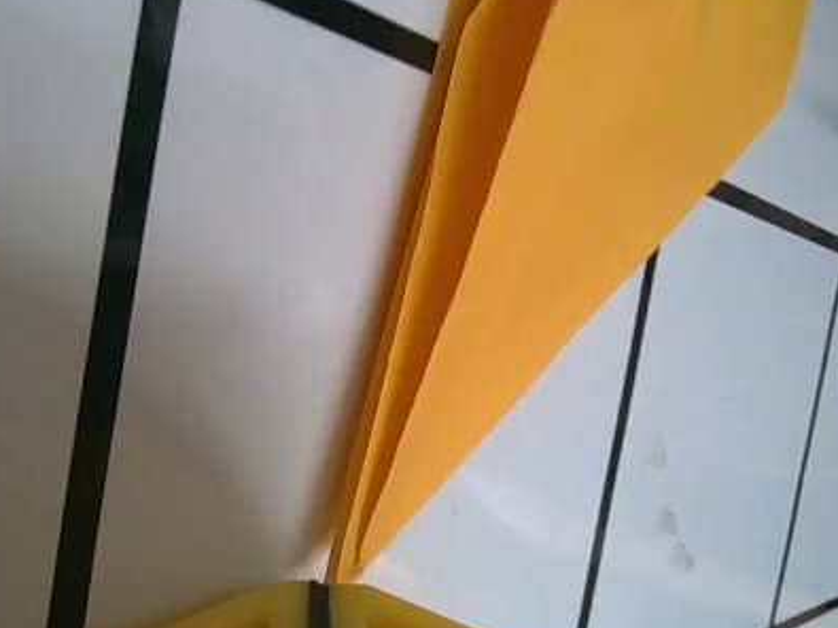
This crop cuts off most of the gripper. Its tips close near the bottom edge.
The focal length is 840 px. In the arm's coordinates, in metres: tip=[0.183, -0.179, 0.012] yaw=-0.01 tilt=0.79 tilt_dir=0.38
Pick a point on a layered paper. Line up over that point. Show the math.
Layered paper: pixel (588, 121)
Spot straight below the gripper: (286, 602)
Error right in the picture ≈ 0.055 m
Error up in the picture ≈ 0.057 m
Picture right, in the arm's axes = (cos(yaw), sin(yaw)) = (cos(-0.01), sin(-0.01)) = (1.000, -0.010)
Picture up, in the arm's axes = (-sin(yaw), cos(yaw)) = (0.010, 1.000)
Move = error right * picture right + error up * picture up = 0.055 * (1.000, -0.010) + 0.057 * (0.010, 1.000) = (0.056, 0.056) m
New position = tip + move = (0.183, -0.179) + (0.056, 0.056) = (0.239, -0.123) m
Distance to move = sqrt(0.056^2 + 0.056^2) = 0.079 m
Lined up to begin with (within 0.02 m)? 0.079 >= 0.02, so no
